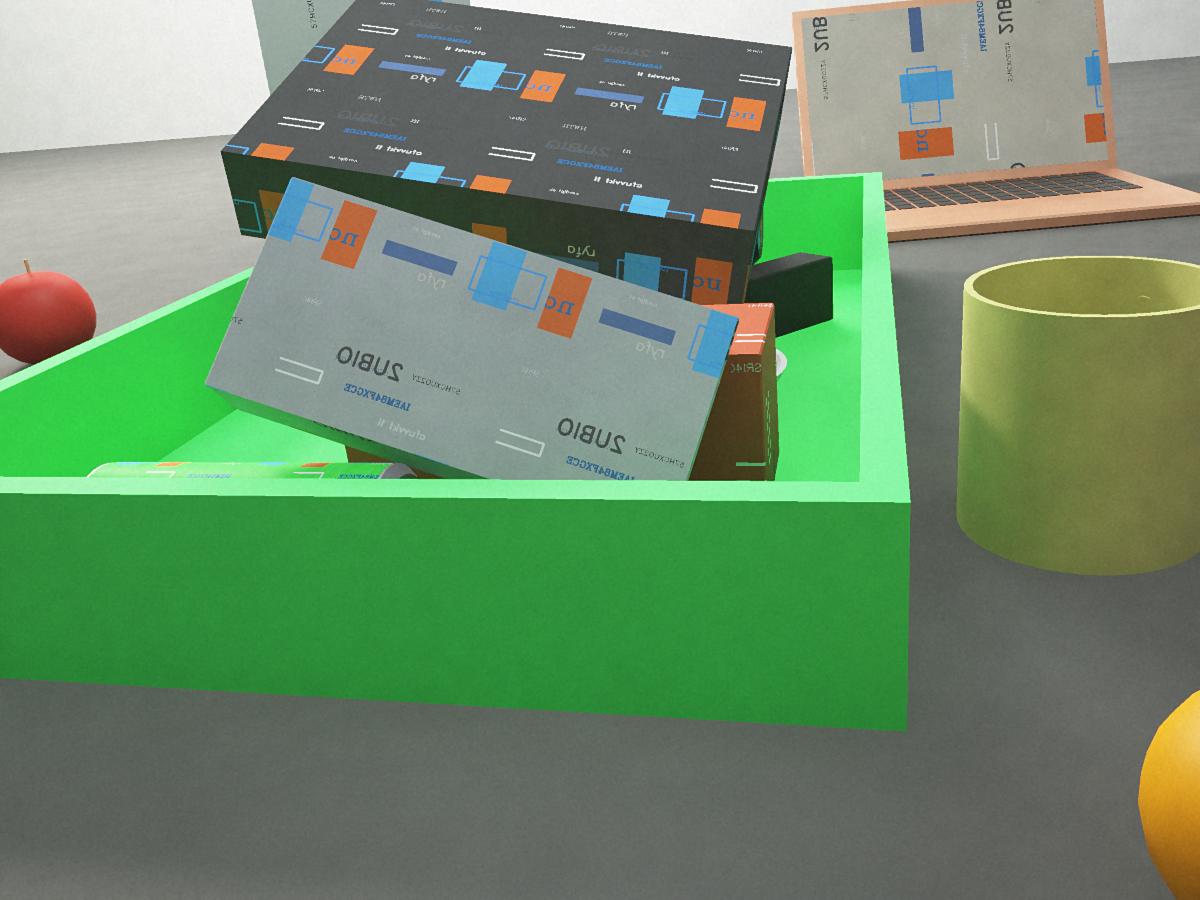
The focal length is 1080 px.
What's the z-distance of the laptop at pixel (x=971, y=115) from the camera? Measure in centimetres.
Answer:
Estimated at 112.6 centimeters.
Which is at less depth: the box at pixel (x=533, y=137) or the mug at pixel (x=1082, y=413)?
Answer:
The mug is nearer.
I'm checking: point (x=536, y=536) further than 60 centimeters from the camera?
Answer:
Nope
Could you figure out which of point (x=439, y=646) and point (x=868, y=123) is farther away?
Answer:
Probably point (x=868, y=123).
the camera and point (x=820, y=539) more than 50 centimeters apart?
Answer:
Nope
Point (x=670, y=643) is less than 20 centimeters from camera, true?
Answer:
Nope
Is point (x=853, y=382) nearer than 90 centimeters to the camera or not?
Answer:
Yep
